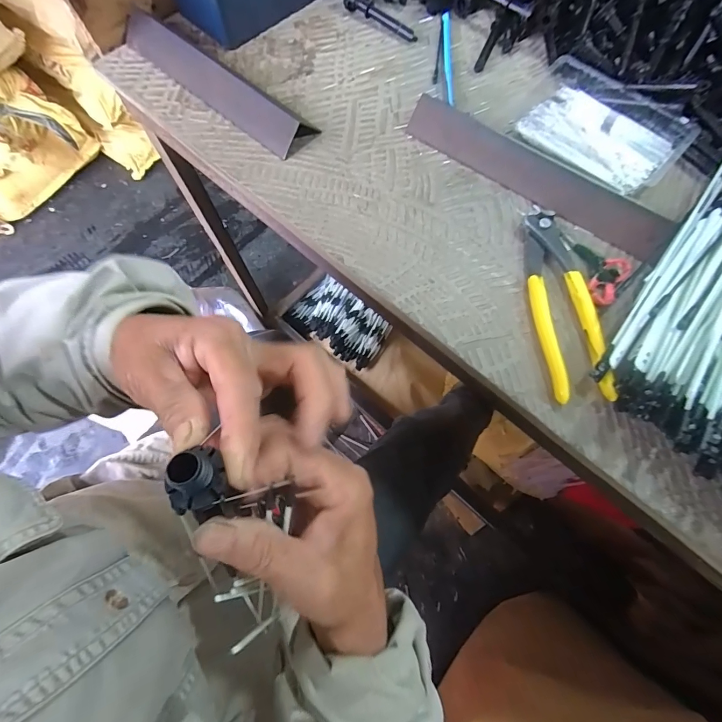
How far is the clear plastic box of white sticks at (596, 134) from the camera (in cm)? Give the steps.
Edges: (550, 66), (691, 143)
True size across the view ≈ 15.0 cm
Size in the image = √((691 - 550)² + (143 - 66)²) = 161 px
Focal length ≈ 390 px
Depth = focal length × true size / size in the image = 390 × 15.0 / 161 = 36.3 cm
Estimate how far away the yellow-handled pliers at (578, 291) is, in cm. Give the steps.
Edges: (552, 211), (605, 399)
True size across the view ≈ 15.6 cm
Size in the image = √((605 - 552)² + (399 - 211)²) = 195 px
Depth = focal length × true size / size in the image = 390 × 15.6 / 195 = 31.2 cm
